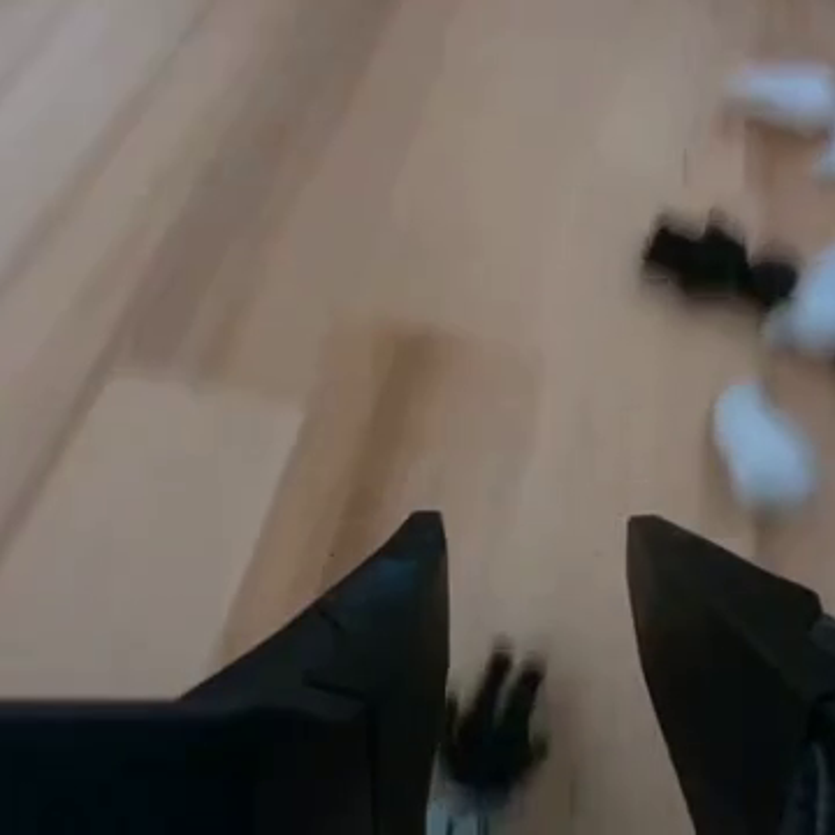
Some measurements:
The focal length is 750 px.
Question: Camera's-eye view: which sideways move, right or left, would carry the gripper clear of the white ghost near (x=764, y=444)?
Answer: Left.

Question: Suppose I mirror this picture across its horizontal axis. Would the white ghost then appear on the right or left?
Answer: Right.

